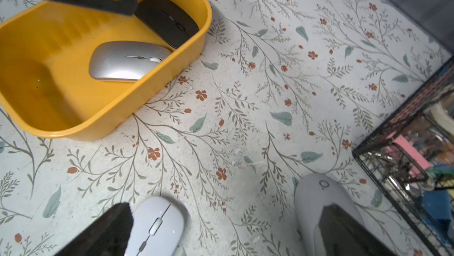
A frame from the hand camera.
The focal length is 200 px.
Input: Lateral offset, tool tip to the white mouse located at (155, 231)?
1: 75 mm left
2: 75 mm right
Output: 1
Input: Please tell me if, in the camera image, the end effector must shift up or down to be aimed at the white mouse located at (155, 231).
1: down
2: up
Output: 1
